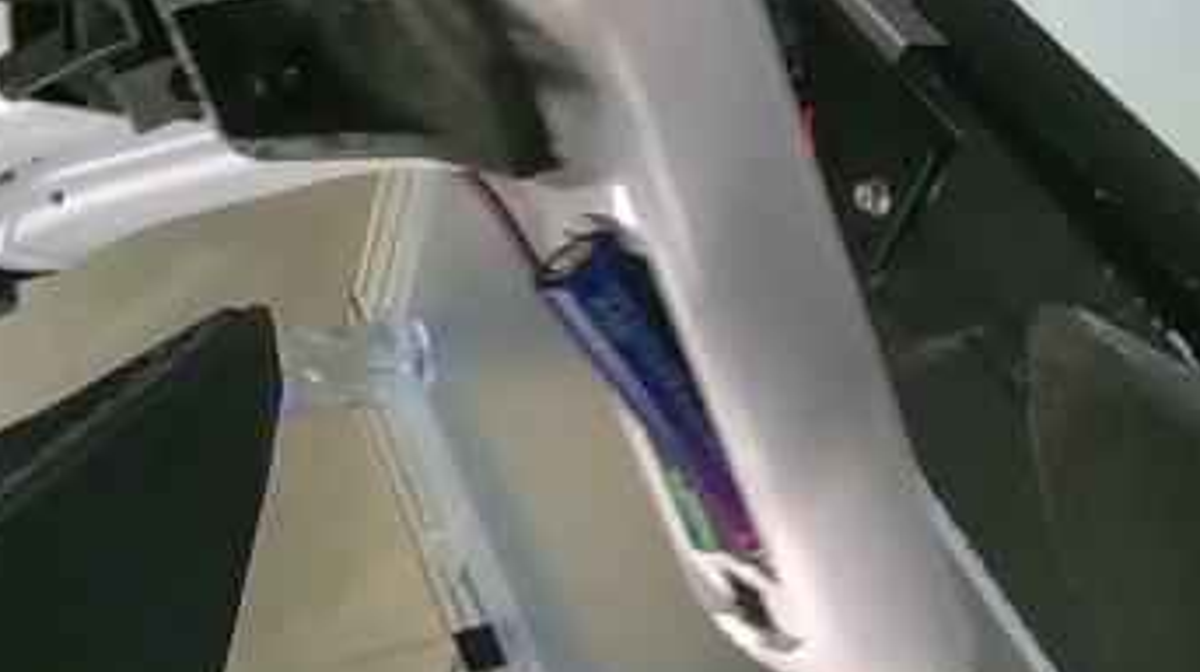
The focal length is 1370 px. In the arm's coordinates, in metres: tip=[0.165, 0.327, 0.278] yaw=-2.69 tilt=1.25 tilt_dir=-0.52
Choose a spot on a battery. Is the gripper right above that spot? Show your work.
Battery: pixel (596, 281)
Going straight down, the gripper lands at: (651, 320)
Offset right in the image ≈ -0.002 m
Offset up in the image ≈ 0.004 m
Image right, in the arm's axes = (cos(yaw), sin(yaw)) = (cos(-2.69), sin(-2.69)) = (-0.900, -0.436)
Image up, in the arm's axes = (-sin(yaw), cos(yaw)) = (0.436, -0.900)
Move = offset right × image right + offset up × image up = -0.002 × (-0.900, -0.436) + 0.004 × (0.436, -0.900) = (0.004, -0.003) m
Target = tip + move = (0.165, 0.327) + (0.004, -0.003) = (0.169, 0.324) m
Distance to move = √(0.004² + (-0.003)²) = 0.005 m
Lined up (within 0.02 m)? 0.005 < 0.02, so yes
